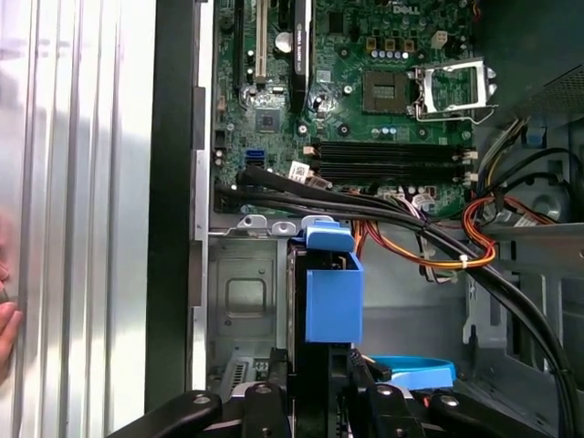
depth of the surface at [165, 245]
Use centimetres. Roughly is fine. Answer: 17
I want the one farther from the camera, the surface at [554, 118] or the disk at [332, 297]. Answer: surface at [554, 118]
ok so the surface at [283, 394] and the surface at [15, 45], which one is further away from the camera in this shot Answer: surface at [15, 45]
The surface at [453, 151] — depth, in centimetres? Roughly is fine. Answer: 34
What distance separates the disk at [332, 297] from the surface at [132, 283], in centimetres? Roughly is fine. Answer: 27
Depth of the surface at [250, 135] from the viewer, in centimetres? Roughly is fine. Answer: 33
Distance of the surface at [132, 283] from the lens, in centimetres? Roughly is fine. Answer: 34
